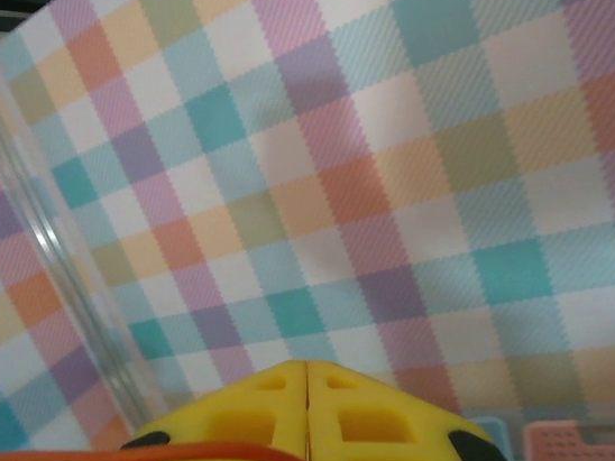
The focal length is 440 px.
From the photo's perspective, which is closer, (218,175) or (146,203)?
(218,175)

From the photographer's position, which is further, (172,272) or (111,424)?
(111,424)

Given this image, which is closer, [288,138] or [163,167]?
[288,138]

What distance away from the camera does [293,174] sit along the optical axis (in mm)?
675

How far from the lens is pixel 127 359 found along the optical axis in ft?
3.145

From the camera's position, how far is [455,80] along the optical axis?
555 millimetres

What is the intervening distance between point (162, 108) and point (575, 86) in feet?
1.938

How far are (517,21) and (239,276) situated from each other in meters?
0.558

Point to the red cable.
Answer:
(115,460)

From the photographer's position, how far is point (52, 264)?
893 millimetres

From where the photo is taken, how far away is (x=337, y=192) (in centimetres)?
66.1

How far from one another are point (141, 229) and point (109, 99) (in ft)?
0.781

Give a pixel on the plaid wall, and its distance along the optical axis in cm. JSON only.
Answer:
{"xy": [395, 116], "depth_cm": 59.5}

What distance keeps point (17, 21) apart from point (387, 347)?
11.052 feet

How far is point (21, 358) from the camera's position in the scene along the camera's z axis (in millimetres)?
810

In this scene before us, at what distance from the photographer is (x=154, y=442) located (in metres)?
0.065

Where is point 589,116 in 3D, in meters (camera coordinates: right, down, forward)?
(0.334, -0.136, 0.520)

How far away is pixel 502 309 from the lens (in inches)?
25.03

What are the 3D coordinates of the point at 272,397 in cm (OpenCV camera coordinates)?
(-0.6, 2.8, 7.5)
